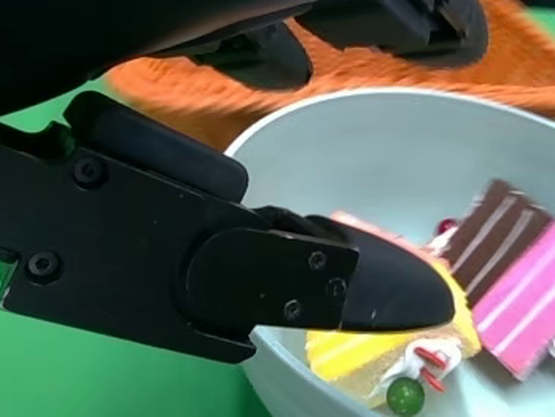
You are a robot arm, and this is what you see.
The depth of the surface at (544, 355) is 28.2 cm.
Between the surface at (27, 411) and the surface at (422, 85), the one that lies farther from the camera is the surface at (422, 85).
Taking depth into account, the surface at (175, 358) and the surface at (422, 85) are 29.4 cm apart.
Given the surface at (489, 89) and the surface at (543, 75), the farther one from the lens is the surface at (543, 75).
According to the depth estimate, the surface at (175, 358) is 30.1 cm from the camera.
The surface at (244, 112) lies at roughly 31.8 cm from the camera.
